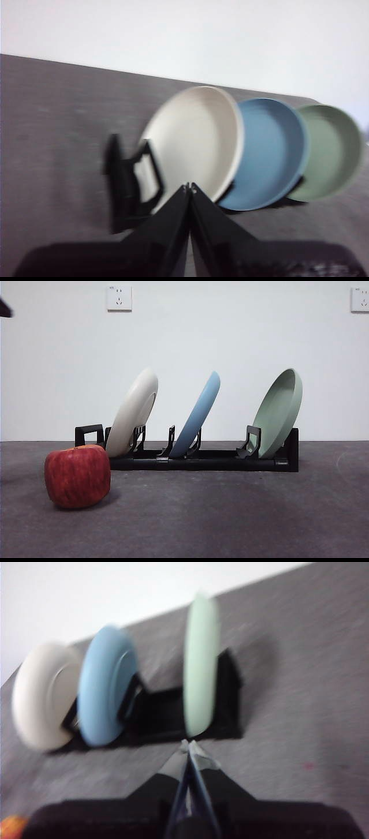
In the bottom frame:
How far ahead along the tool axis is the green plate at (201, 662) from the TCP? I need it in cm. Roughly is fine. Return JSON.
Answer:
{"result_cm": 16}
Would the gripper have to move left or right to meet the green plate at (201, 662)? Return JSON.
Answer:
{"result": "right"}
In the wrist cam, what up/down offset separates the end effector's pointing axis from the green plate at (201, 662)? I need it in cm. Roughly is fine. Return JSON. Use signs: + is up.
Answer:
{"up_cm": 1}
